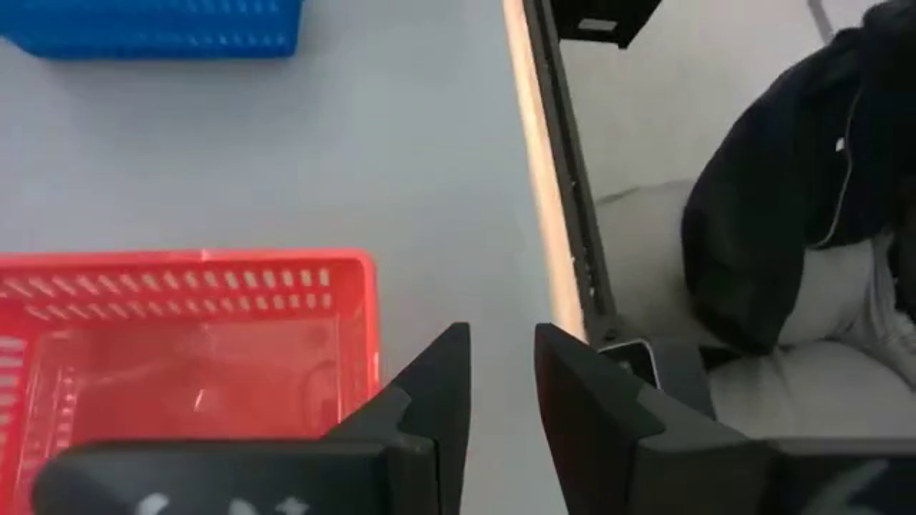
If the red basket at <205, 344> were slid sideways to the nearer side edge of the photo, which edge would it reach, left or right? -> left
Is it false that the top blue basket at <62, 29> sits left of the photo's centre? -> no
